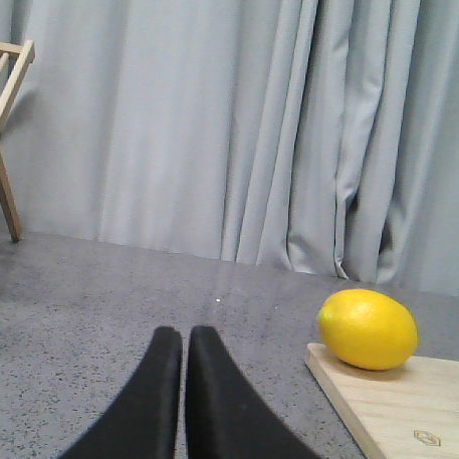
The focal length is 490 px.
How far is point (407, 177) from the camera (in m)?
0.77
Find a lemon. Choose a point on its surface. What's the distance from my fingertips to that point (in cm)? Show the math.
Where the fingertips would meet: at (184, 361), depth ≈ 11.6 cm
Lemon: at (370, 330), depth ≈ 39.0 cm
Forward = object depth - fingertip depth = 39.0 - 11.6 = 27.4 cm
Right of the fingertips ≈ 14.4 cm
Down from the fingertips ≈ 5.3 cm
Straight-line distance = √(forward² + right² + down²) = √(27.4² + 14.4² + 5.3²) = 31.4 cm
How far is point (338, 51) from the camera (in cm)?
72.0
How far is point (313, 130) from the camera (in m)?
0.75
